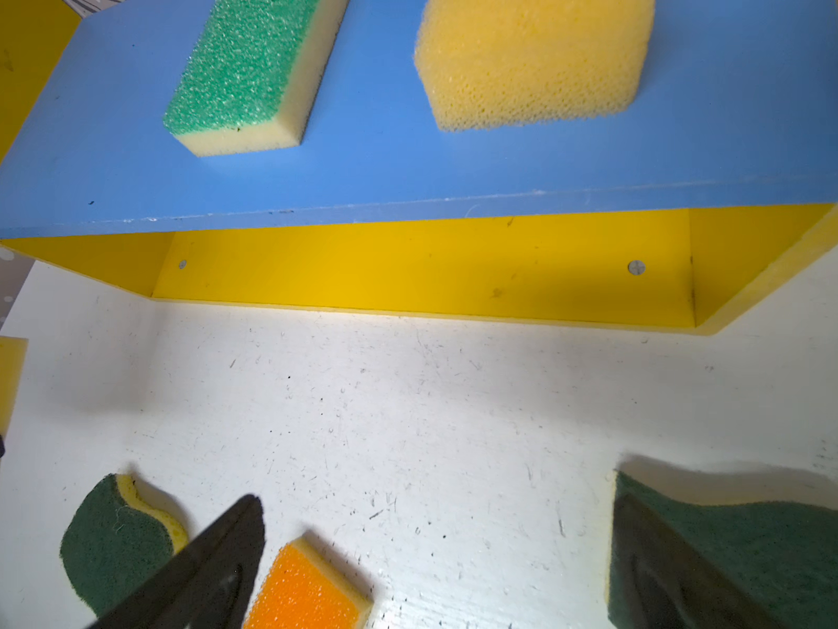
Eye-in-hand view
Q: What's the tool-frame vertical offset between the gripper's line and the blue board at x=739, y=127? Round it.
A: Moving 9 cm up aligns it.
Q: pointing at the yellow sponge at x=515, y=62: required horizontal and vertical move
Round it.
A: That's 3 cm to the right and 10 cm up.
Q: Must the end effector translate rightward to align with the blue board? Write 1 for yes and 0 for no.
A: 1
Q: Give me the in-plane correction for aiming the gripper at the orange-topped sponge at x=305, y=597. Round it.
A: 8 cm to the left and 16 cm down to line up with the orange-topped sponge at x=305, y=597.
Q: lateral/vertical alignment correction for the coarse green-topped sponge at x=239, y=108
Round it.
A: Slide 8 cm to the left and 9 cm up.
